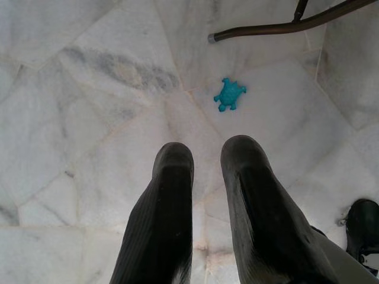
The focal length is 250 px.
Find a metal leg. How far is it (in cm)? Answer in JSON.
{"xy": [285, 26], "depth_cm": 53.8}
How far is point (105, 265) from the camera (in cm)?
74.8
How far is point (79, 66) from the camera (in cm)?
78.4
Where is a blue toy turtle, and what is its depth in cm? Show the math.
Pixel: (229, 93)
Endpoints: (221, 111), (236, 81)
Span in pixels = √((236 − 221)² + (111 − 81)²) = 34 px
Physical span ≈ 9.4 cm
Distance from the camera = focal length × physical span / span in pixels = 250 × 9.4 / 34 = 69.1 cm
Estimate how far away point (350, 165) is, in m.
0.63
